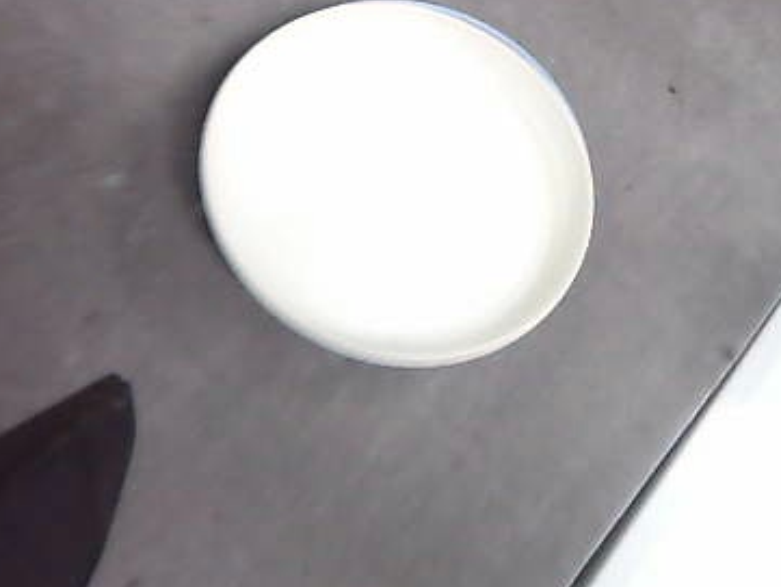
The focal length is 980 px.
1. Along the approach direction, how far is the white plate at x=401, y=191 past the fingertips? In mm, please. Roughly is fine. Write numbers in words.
Three hundred seventy-four millimetres.
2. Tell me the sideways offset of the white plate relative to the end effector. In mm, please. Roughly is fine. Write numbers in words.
Left: fifty-four millimetres.
